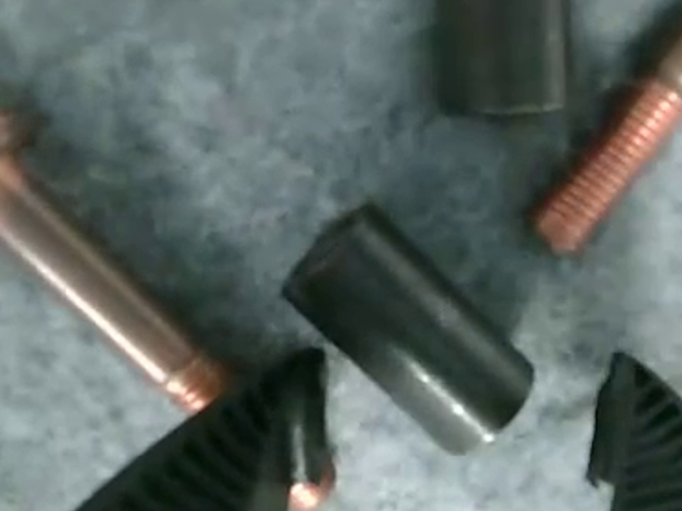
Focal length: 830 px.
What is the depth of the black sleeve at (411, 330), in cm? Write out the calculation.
Actual span ≈ 1.6 cm
Opposite edges: (367, 375), (455, 288)
Span in pixels = sqrt((455 - 367)^2 + (375 - 288)^2) = 124 px
Depth = focal length * actual span / span in pixels = 830 * 1.6 / 124 = 10.7 cm
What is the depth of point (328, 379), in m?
0.12
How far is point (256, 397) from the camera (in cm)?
10.7
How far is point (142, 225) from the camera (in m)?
0.12
